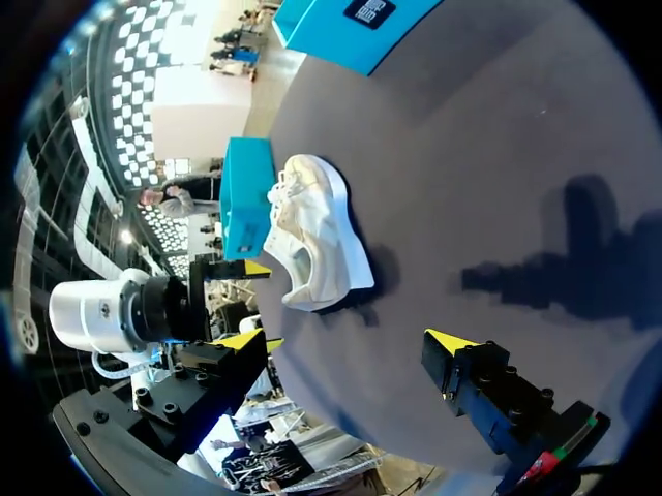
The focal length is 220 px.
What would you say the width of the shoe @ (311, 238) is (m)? 0.138 m.
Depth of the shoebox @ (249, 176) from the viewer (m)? 0.552 m.
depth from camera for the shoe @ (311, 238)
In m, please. 0.276 m.
